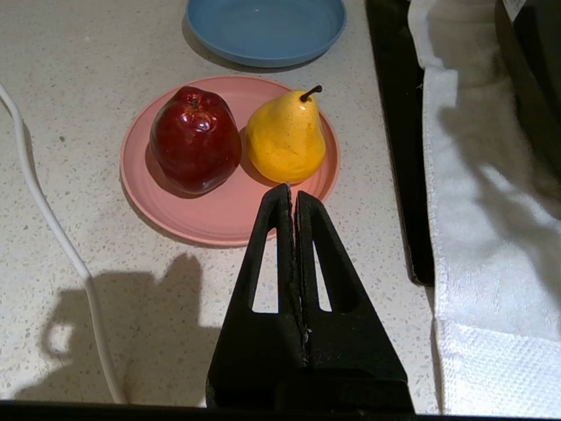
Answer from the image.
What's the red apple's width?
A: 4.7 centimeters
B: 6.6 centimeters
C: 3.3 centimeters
B
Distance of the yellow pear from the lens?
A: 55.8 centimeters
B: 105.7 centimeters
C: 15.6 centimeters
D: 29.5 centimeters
D
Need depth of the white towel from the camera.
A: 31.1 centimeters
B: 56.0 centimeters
A
